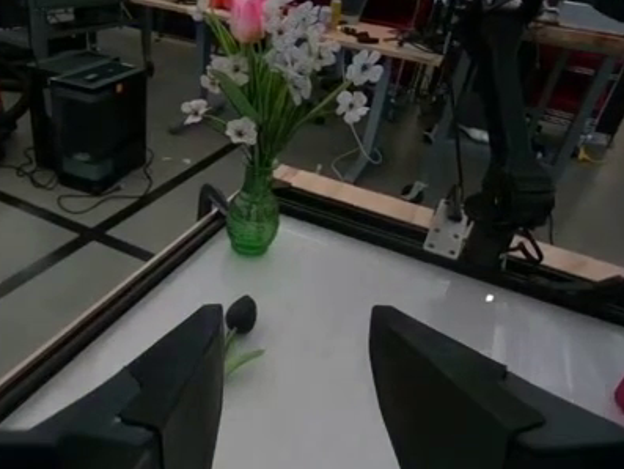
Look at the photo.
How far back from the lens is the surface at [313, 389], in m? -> 0.526 meters
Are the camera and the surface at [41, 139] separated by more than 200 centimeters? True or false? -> true
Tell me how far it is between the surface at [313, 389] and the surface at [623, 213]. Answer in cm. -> 332.4 centimeters
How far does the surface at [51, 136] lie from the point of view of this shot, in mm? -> 2442 millimeters
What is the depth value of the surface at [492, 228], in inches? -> 28.7 inches
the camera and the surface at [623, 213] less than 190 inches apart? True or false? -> true
